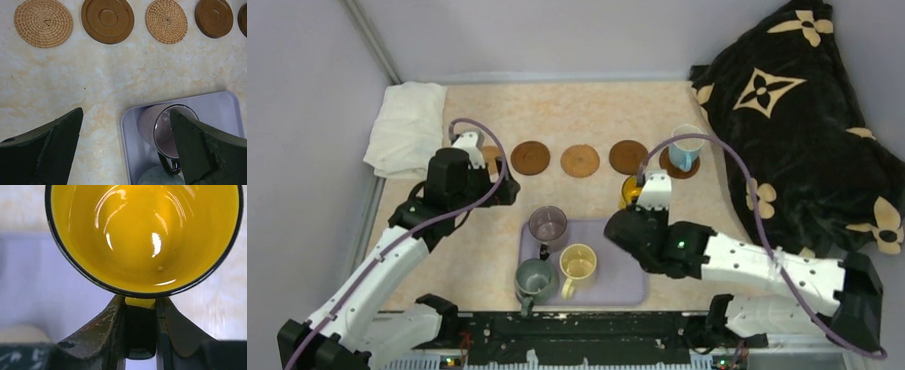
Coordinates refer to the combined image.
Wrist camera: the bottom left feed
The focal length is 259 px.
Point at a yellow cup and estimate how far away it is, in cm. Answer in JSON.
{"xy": [142, 201], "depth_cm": 16.4}
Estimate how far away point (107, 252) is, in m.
0.162
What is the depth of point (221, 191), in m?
0.128
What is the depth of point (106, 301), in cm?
28.8
